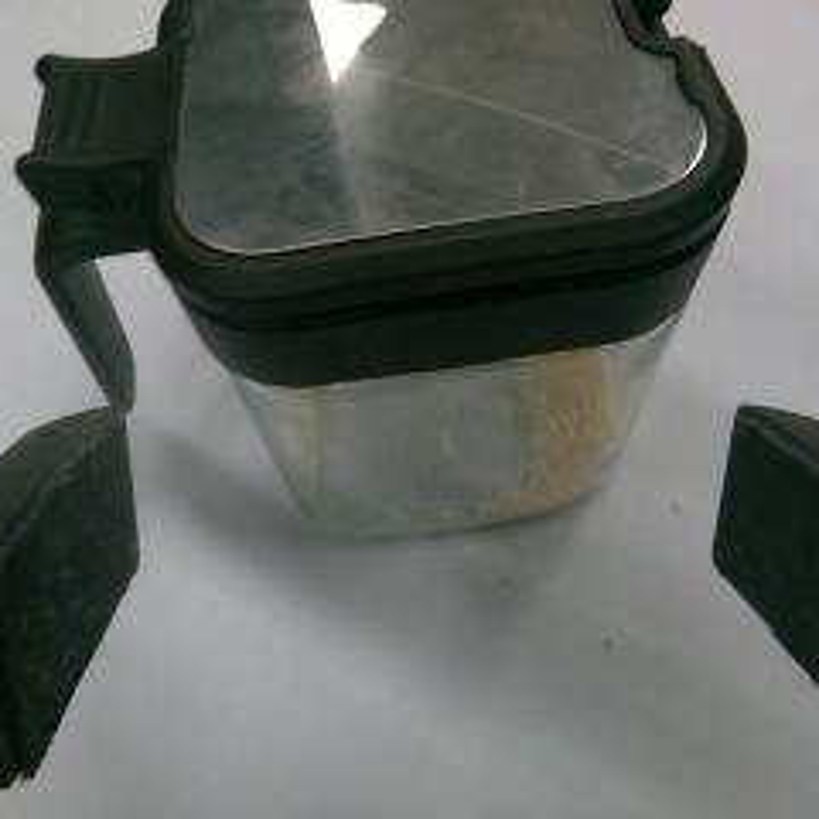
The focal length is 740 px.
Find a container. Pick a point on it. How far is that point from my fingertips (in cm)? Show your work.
Where the fingertips would meet: pixel (426, 452), depth ≈ 11.2 cm
Container: pixel (421, 182), depth ≈ 8.9 cm
Ahead = object depth - fingertip depth = 8.9 - 11.2 = -2.3 cm
Right of the fingertips ≈ -0.2 cm
Down from the fingertips ≈ -3.4 cm
Distance = √(ahead² + right² + down²) = √((-2.3)² + (-0.2)² + (-3.4)²) = 4.1 cm
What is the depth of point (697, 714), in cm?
13.5
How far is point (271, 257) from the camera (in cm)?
8.7
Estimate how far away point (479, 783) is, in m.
0.134
